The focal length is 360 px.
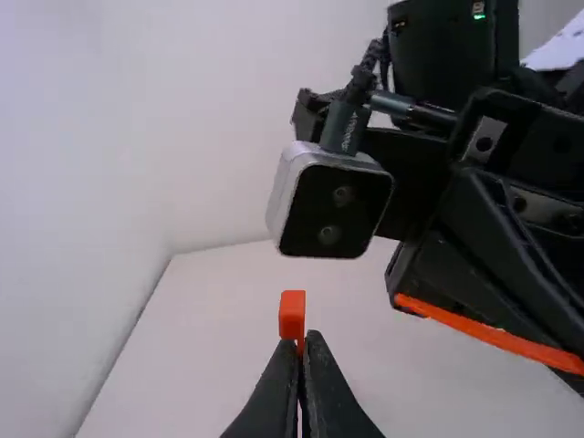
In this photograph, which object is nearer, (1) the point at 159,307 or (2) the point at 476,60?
(2) the point at 476,60

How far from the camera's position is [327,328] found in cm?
60.0

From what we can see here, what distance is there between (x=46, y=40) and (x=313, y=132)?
676mm

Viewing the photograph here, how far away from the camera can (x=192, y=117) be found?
82.8 centimetres

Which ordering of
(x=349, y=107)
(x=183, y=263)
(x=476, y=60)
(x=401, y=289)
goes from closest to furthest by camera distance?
(x=349, y=107) < (x=401, y=289) < (x=476, y=60) < (x=183, y=263)

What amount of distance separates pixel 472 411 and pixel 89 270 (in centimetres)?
60.9

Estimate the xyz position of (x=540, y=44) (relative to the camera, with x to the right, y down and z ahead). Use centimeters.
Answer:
(54.9, -40.6, 80.4)

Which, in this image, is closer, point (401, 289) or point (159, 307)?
point (401, 289)

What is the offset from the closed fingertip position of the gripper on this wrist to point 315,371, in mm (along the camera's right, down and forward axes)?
(3, -5, -24)

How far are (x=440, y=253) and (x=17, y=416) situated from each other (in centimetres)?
52.2

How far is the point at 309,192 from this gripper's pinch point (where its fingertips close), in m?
0.06

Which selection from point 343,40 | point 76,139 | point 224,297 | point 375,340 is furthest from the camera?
point 343,40

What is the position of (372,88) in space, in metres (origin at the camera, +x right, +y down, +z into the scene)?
(0.026, -0.049, 0.129)

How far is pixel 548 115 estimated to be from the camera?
128mm

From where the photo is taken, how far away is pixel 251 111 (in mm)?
836

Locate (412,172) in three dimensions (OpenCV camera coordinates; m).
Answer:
(0.050, -0.022, 0.158)

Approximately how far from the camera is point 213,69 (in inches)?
31.18

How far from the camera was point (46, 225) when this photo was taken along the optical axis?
1.690ft

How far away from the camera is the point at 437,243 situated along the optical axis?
13.1 cm

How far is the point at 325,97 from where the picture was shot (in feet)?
0.48

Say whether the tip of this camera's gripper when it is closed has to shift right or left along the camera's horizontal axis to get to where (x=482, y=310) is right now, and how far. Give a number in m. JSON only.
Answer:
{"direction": "right", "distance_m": 0.056}

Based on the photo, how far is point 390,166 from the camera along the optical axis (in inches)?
6.16

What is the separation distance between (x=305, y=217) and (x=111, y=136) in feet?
2.52

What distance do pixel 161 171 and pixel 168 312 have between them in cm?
35.1

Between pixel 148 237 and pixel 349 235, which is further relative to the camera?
pixel 148 237

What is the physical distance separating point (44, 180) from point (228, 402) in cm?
42.3

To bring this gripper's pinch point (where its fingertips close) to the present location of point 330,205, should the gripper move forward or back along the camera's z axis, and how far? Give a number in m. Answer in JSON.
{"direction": "forward", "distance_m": 0.042}
